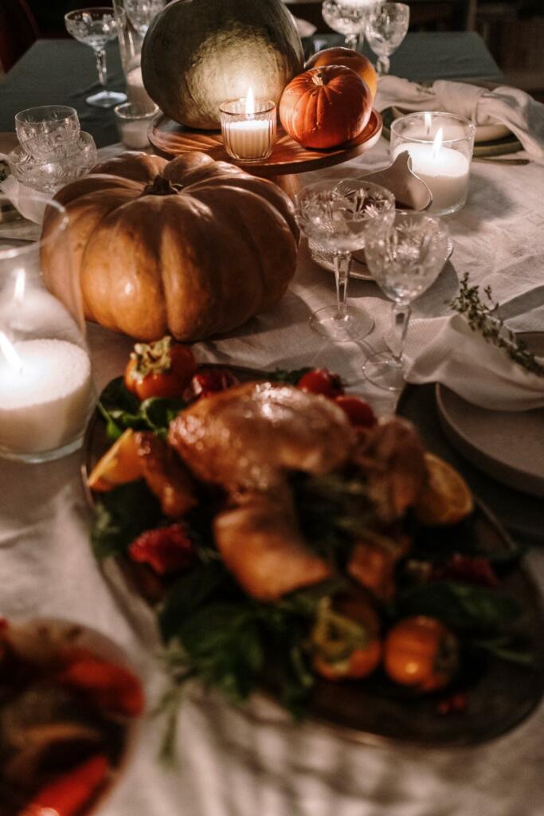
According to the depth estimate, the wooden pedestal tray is 125.2 centimeters from the camera.
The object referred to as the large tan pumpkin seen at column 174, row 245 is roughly 23.9 centimeters long.
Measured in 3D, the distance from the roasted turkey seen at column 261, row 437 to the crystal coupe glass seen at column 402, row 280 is 26.9 centimeters.
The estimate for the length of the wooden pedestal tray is 25.4 centimeters.
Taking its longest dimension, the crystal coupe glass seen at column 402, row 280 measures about 16.1 centimeters.
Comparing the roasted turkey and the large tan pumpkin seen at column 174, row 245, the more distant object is the large tan pumpkin.
